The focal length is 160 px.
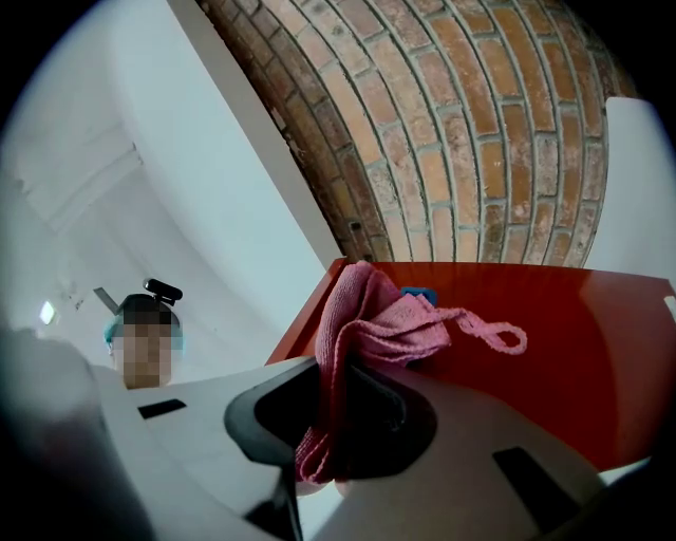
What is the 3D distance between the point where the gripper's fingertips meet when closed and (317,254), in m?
0.338

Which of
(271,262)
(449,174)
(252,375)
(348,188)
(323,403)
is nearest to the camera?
(252,375)

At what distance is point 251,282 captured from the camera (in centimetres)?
97.7

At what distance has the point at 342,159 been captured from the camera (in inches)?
12.95

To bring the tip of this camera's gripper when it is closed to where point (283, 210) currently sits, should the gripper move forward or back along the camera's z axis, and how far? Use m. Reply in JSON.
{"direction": "forward", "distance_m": 0.248}

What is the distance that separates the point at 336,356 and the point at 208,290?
1948 mm

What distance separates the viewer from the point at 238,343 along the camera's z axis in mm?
1718

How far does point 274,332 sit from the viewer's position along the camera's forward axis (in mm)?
2097

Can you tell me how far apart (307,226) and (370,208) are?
170 millimetres

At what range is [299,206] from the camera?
36.5 centimetres

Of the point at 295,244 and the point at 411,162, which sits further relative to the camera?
the point at 295,244

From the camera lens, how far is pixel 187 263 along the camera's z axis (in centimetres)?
131.4

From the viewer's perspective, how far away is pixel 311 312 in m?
0.186

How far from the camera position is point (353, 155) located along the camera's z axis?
0.313m

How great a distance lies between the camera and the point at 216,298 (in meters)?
1.532

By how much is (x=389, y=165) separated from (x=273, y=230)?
0.349m

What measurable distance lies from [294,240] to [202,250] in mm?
1409

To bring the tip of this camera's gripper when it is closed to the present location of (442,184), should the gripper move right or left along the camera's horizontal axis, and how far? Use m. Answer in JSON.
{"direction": "right", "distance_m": 0.231}

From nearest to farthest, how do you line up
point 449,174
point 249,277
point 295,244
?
point 449,174 → point 295,244 → point 249,277

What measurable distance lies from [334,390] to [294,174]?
428mm

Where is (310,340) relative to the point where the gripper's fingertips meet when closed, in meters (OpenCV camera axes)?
(-0.020, 0.016, 0.064)

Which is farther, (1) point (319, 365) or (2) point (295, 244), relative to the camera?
(2) point (295, 244)

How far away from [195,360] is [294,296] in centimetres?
171.1

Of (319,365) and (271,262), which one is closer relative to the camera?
(319,365)

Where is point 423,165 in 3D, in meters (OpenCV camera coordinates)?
(0.181, -0.231, 0.258)

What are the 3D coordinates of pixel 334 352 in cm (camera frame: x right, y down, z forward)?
(0.0, 4.6, 9.5)

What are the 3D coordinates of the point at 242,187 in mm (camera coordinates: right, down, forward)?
(-250, -251, 365)
